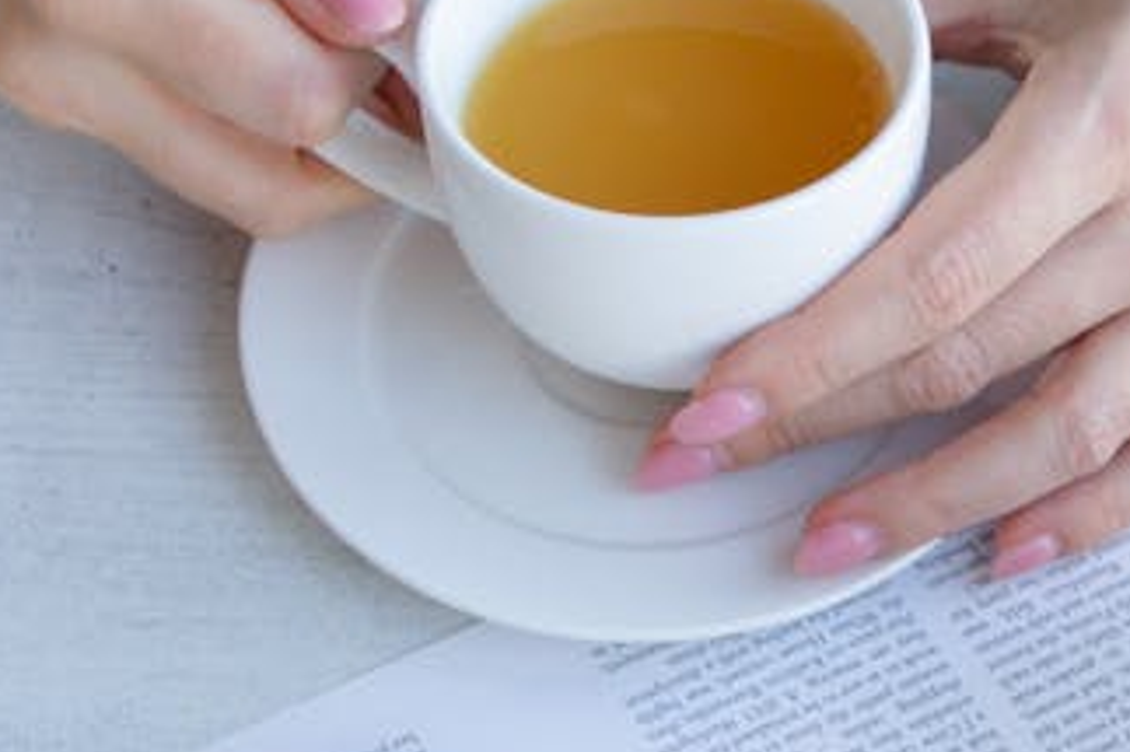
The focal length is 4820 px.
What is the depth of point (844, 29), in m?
0.913
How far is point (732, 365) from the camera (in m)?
0.889
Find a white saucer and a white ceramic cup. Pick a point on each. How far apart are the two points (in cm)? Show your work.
White saucer: at (516, 452), depth ≈ 92.9 cm
White ceramic cup: at (606, 253), depth ≈ 86.6 cm
Difference across the image ≈ 4.3 cm
Depth difference = 92.9 - 86.6 = 6.3 cm
Total distance = √(difference across the image² + depth difference²) = √(4.3² + 6.3²) = 7.6 cm
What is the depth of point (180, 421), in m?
0.951
